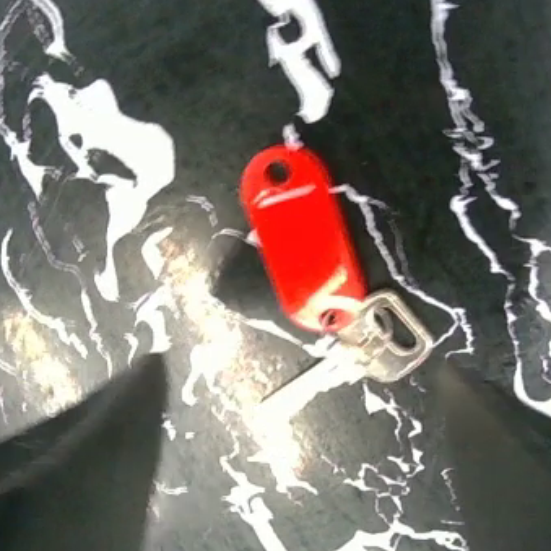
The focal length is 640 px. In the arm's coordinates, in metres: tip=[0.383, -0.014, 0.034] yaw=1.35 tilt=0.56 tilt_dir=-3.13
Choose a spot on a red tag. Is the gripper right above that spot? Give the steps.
Red tag: pixel (290, 202)
Where the gripper would land: (313, 334)
Gap right in the picture ~ -0.005 m
Gap up in the picture ~ 0.037 m
Picture right, in the arm's axes = (cos(yaw), sin(yaw)) = (cos(1.35), sin(1.35)) = (0.219, 0.976)
Picture up, in the arm's axes = (-sin(yaw), cos(yaw)) = (-0.976, 0.219)
Move = gap right * picture right + gap up * picture up = -0.005 * (0.219, 0.976) + 0.037 * (-0.976, 0.219) = (-0.037, 0.003) m
New position = tip + move = (0.383, -0.014) + (-0.037, 0.003) = (0.346, -0.011) m
Length of the move = sqrt((-0.037)**2 + 0.003**2) = 0.037 m
Lined up (within 0.02 m)? 0.037 >= 0.02, so no
